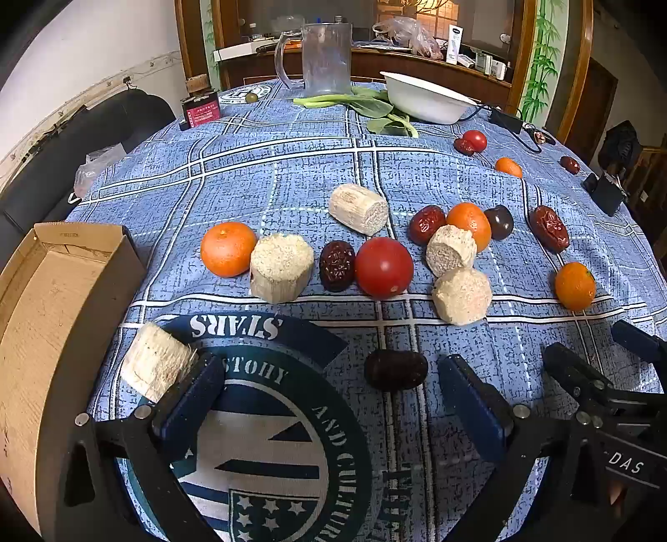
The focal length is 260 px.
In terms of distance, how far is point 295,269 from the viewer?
120 mm

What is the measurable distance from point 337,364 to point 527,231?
19.5 centimetres

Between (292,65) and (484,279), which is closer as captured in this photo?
(484,279)

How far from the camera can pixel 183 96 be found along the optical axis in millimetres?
1023

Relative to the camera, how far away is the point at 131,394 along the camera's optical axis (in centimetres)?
9.4

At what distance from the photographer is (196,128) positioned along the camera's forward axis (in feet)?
0.84

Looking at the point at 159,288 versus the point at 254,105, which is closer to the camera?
the point at 159,288

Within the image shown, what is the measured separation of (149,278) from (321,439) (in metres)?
0.14

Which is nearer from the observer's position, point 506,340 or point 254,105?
point 506,340

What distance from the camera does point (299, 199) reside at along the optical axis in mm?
180

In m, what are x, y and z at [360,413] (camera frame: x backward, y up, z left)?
(-0.099, -0.057, -0.012)

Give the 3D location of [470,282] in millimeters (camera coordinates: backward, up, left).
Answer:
(-108, -1, -64)

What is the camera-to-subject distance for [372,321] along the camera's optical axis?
126mm

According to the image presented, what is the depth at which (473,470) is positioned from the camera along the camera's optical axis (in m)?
0.08

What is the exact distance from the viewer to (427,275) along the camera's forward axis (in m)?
0.14

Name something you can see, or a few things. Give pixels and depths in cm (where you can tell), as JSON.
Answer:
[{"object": "dark date", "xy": [395, 370], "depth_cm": 9.6}, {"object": "cardboard box", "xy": [50, 317]}]

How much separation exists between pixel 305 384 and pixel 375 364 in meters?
0.03

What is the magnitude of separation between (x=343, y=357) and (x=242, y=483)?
2.97 inches
